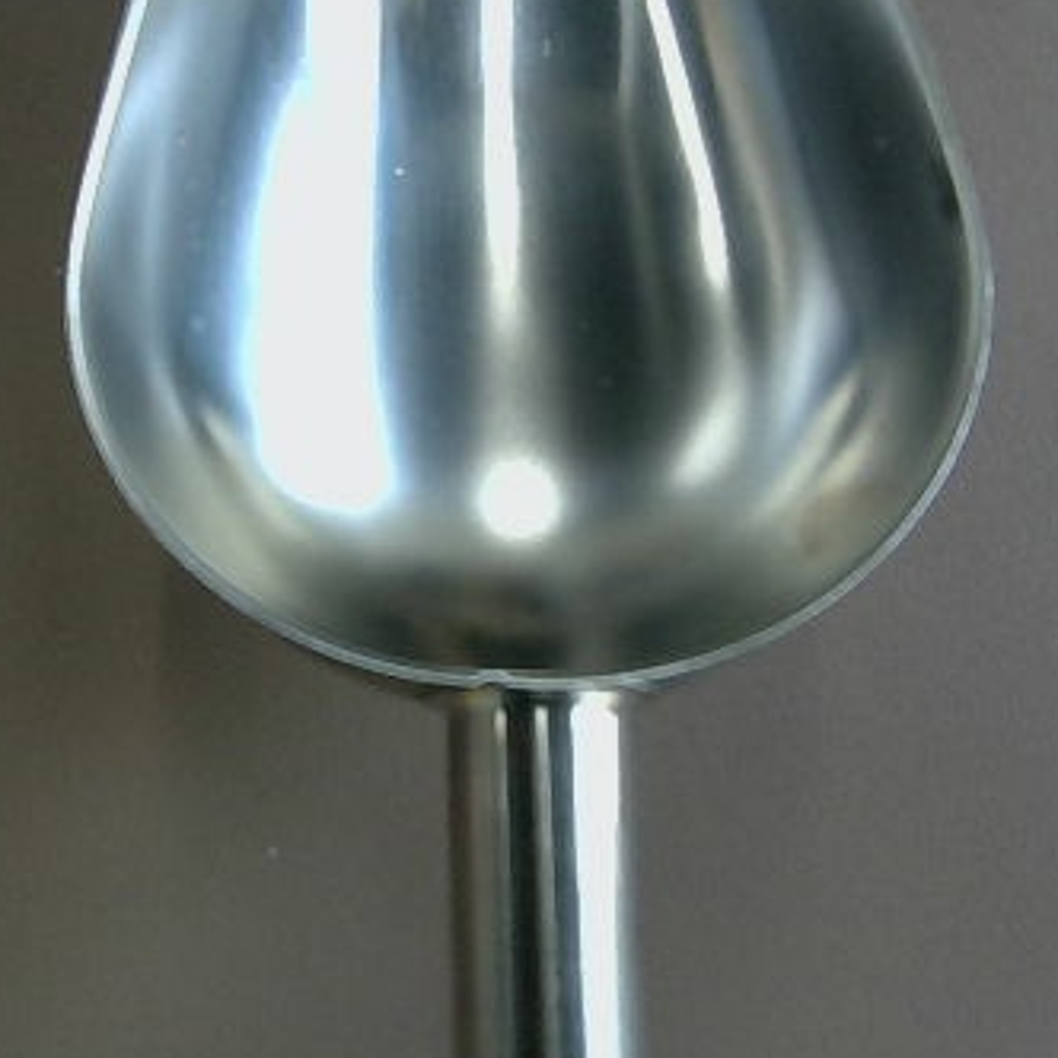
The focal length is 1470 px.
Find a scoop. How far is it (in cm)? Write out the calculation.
Location: (530, 262)
Opposite edges: (97, 439), (957, 439)
Size in pixels = 957 - 97 = 860 px
Actual size ≈ 8.9 cm
Depth = focal length * actual size / size in pixels = 1470 * 8.9 / 860 = 15.2 cm
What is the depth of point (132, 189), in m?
0.157
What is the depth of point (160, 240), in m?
0.156
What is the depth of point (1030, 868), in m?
0.216
